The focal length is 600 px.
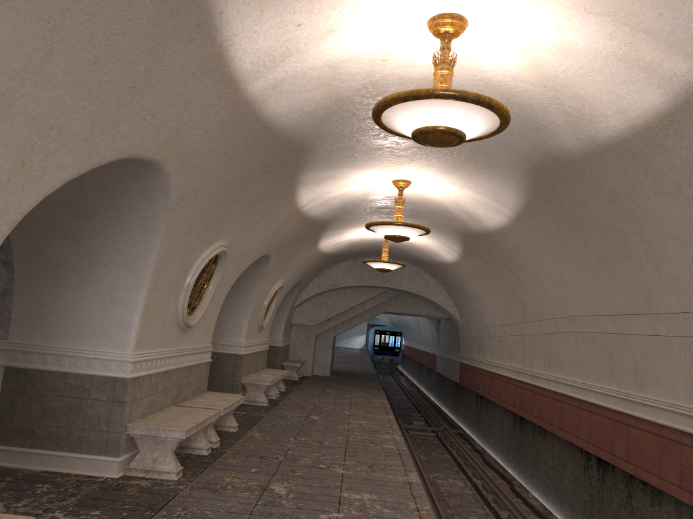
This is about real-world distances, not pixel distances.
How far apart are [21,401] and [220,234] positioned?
284cm

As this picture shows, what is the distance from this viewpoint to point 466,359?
18.1 metres

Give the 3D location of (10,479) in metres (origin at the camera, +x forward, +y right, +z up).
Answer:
(5.55, -3.11, -2.04)

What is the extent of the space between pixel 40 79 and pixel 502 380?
12162mm

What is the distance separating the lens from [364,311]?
66.4 ft

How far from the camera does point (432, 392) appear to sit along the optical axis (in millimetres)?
25938

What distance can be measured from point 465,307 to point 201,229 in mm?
11547

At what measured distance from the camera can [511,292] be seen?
1172 cm

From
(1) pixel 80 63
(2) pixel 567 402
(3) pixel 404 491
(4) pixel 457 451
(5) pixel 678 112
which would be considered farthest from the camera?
(4) pixel 457 451

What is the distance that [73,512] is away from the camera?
4826 mm

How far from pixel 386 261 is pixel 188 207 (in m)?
7.90

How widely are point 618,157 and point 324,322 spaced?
606 inches

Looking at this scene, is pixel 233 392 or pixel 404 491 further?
pixel 233 392

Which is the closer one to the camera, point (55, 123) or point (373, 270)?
point (55, 123)

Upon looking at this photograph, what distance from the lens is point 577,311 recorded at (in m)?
8.66

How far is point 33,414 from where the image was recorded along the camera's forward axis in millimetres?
6026

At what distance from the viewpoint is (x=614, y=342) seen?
761 cm

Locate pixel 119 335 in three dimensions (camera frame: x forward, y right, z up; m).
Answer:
(6.11, -2.31, -0.77)

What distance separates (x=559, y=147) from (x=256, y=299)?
7494 mm

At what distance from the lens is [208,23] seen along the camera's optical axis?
3749 mm

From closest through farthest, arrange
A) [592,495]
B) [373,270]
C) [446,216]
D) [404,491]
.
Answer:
[404,491] → [592,495] → [446,216] → [373,270]

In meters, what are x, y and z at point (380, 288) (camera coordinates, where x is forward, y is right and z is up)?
(19.45, 1.11, -0.93)

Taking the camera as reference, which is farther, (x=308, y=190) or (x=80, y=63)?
(x=308, y=190)
